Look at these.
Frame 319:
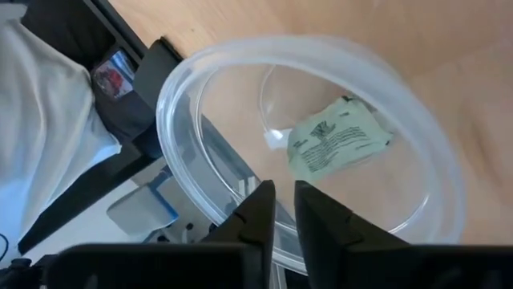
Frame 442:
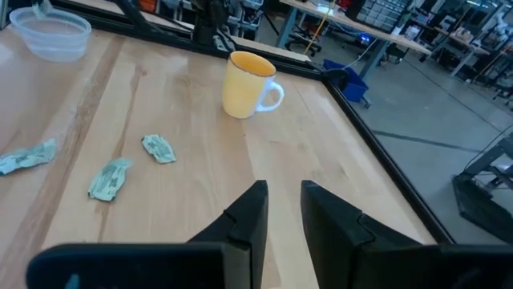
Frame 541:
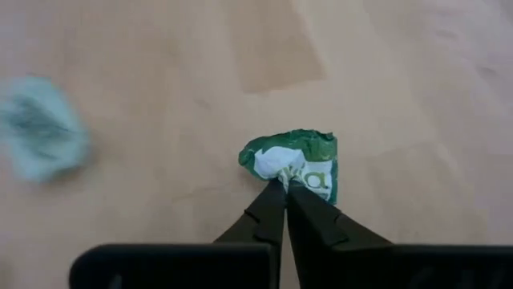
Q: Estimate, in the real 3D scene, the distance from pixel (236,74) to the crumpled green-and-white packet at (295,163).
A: 6.9 centimeters.
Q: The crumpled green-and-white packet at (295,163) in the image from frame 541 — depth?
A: 10.9 centimeters.
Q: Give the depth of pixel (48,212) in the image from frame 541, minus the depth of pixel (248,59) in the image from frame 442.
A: -36.1 centimeters.
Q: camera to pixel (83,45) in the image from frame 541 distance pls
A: 15.0 centimeters.
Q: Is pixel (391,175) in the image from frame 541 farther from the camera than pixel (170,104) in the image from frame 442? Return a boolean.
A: False
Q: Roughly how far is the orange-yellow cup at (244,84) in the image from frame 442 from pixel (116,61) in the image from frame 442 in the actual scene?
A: 26.9 centimeters.
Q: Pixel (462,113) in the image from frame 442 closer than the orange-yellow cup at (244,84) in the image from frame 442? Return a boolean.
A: False
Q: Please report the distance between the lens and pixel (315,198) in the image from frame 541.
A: 8.6 centimeters.
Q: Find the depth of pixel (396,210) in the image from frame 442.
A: 44.9 centimeters.
